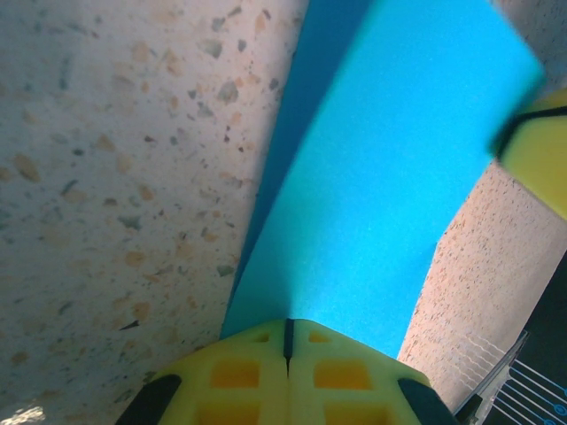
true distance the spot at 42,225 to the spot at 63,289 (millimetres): 11
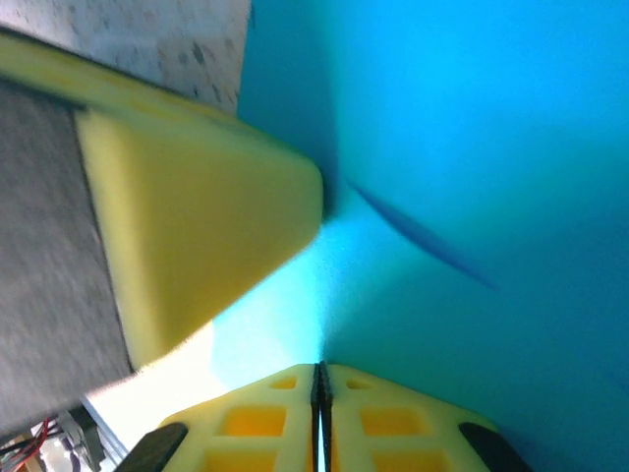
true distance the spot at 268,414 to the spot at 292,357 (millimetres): 30
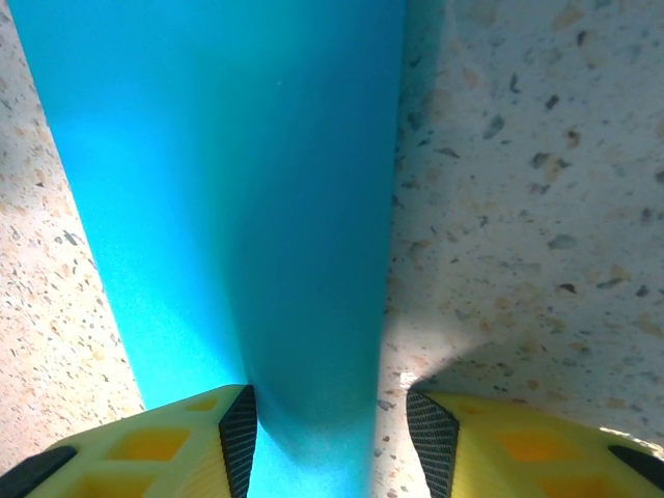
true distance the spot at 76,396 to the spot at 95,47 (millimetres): 147
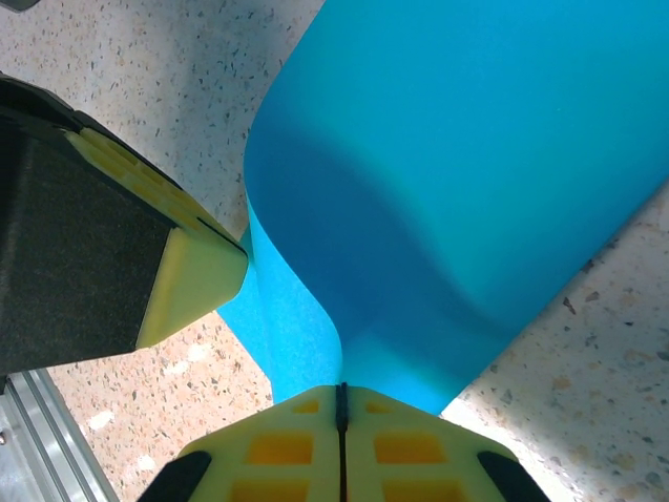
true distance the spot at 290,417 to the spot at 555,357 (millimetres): 67
